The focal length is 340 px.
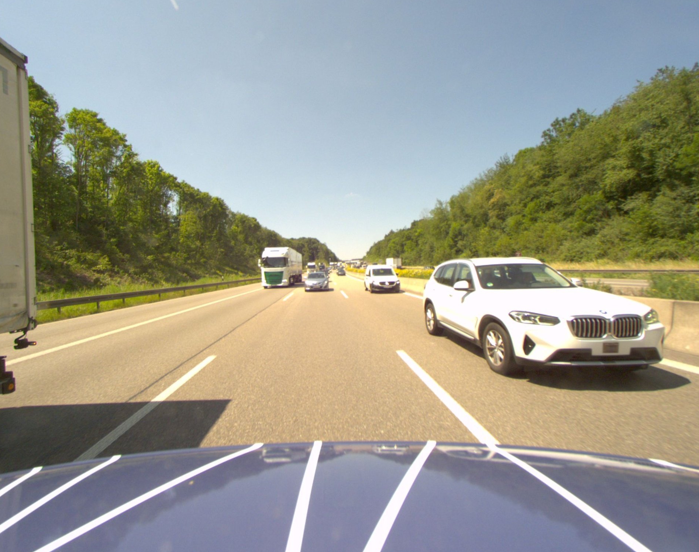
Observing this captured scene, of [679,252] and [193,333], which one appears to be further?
[679,252]

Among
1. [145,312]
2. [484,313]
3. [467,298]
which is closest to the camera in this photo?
[484,313]

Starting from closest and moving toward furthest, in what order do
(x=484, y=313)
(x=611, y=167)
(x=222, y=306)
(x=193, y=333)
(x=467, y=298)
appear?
(x=484, y=313), (x=467, y=298), (x=193, y=333), (x=222, y=306), (x=611, y=167)

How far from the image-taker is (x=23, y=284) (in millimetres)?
3279

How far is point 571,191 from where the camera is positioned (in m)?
55.9

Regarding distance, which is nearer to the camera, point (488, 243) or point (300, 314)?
point (300, 314)

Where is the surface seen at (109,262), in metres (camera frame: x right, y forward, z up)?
(-29.56, 38.40, 1.65)

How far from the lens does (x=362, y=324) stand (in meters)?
10.2

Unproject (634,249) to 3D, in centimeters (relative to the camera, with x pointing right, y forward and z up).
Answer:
(3087, 4008, 286)

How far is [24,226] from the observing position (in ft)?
10.7

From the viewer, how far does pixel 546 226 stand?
193 ft

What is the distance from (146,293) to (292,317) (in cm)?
1205

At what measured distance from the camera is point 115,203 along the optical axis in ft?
191

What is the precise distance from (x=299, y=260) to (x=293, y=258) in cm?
883

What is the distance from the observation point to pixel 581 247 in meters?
46.6

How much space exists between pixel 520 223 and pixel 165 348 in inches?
2722

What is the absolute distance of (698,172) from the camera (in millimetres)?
39642

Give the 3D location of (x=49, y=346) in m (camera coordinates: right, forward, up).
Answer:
(-7.65, 7.82, -1.79)

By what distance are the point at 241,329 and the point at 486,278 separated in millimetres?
6608

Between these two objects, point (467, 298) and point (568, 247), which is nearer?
point (467, 298)

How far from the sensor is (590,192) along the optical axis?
56.3 metres

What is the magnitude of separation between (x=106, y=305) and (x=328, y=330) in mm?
13647

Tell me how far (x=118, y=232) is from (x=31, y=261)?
191 ft
